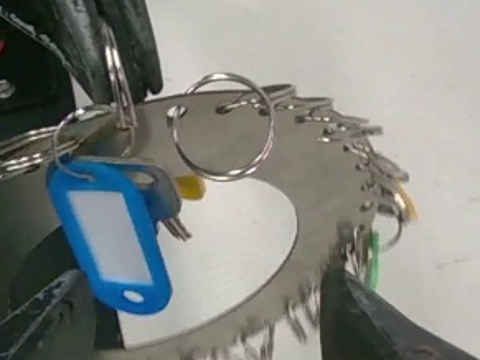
If a strip of tape covers one side edge of the picture far enough to hide the blue-tagged key at pixel column 96, row 198 but not the yellow tag at pixel column 188, row 182, which edge is it on: right or left?
Left.

If the photo were cut vertically halfway between the blue-tagged key at pixel column 96, row 198 and the yellow tag at pixel column 188, row 182, would the blue-tagged key at pixel column 96, row 198 be on the right or left piece?
Left.

